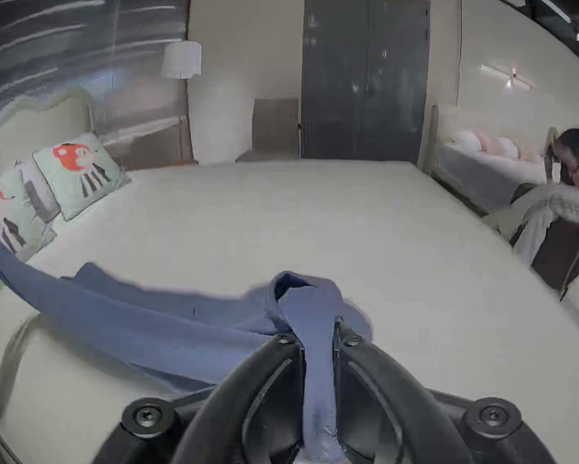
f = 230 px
Input: At what distance from the camera does point (343, 63) appear?
(1) 5.13 m (2) 2.01 m (3) 3.21 m
Output: (2) 2.01 m
Input: At what distance from the camera does point (332, 145) appear?
(1) 2.50 m (2) 5.23 m
Output: (1) 2.50 m
Input: At what distance from the camera does point (471, 90) appear?
(1) 0.54 m (2) 1.83 m (3) 3.37 m (4) 1.00 m
Output: (2) 1.83 m
Input: At what distance from the camera does point (324, 37) appear?
(1) 6.96 m (2) 3.62 m (3) 0.98 m (4) 1.88 m
Output: (4) 1.88 m
Input: At what distance from the camera does point (198, 205) appear?
(1) 1.41 m (2) 2.95 m (3) 0.67 m (4) 6.17 m
Output: (3) 0.67 m
